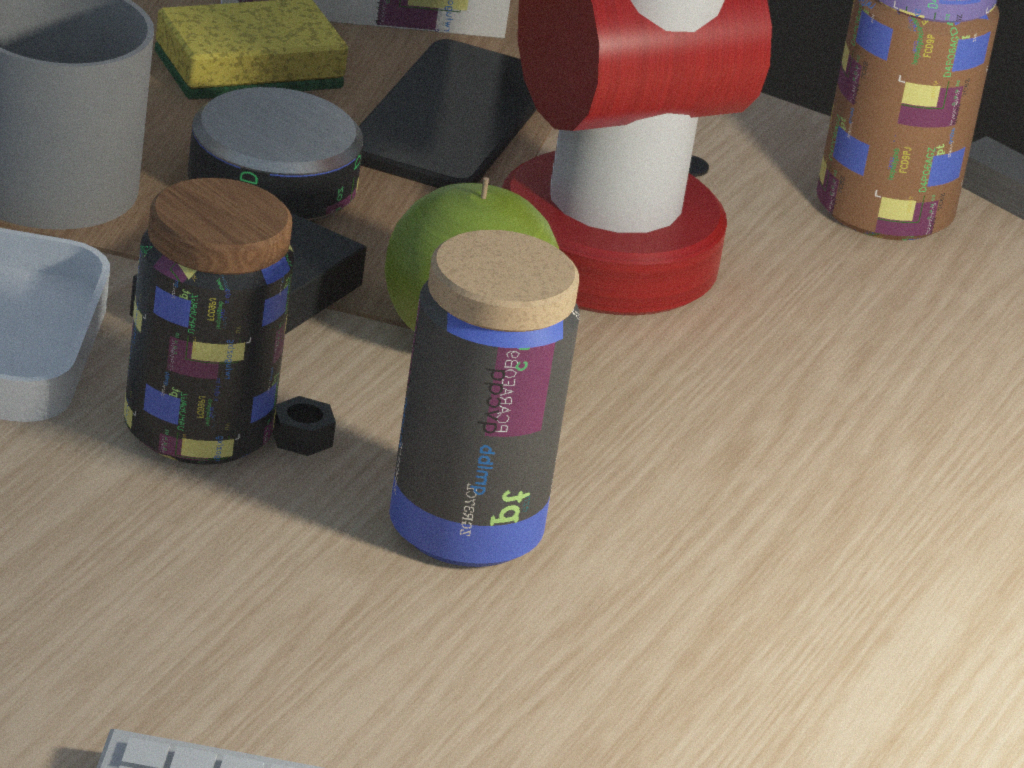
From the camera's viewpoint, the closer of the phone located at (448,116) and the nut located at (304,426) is the nut.
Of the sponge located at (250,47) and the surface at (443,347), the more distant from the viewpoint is the sponge located at (250,47).
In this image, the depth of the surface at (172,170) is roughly 6.6 feet.
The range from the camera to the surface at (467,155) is 6.7 feet.
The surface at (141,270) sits 5.8 feet from the camera.
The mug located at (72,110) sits 6.3 feet from the camera.
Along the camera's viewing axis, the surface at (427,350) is 5.6 feet out.
